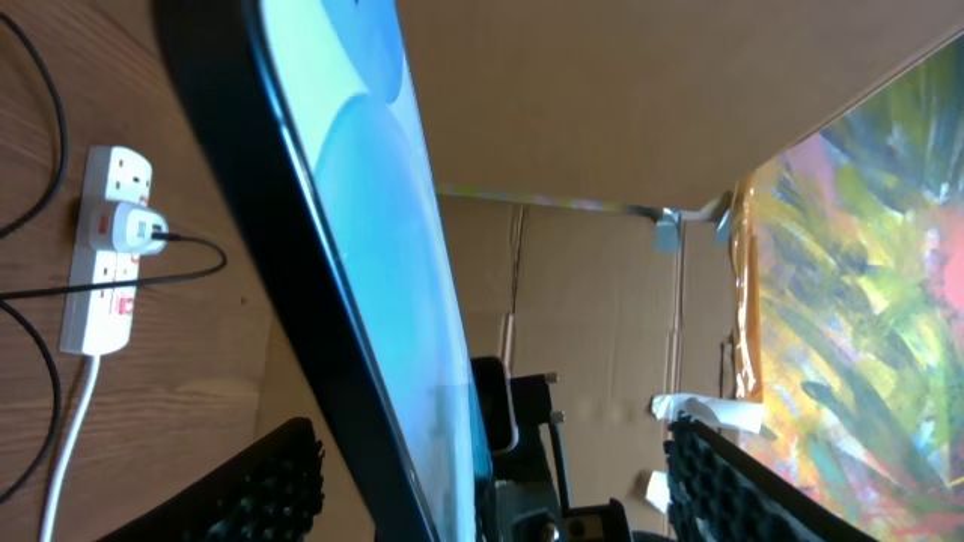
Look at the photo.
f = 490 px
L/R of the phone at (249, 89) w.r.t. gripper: Left.
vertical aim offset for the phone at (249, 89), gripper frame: 6.9cm up.
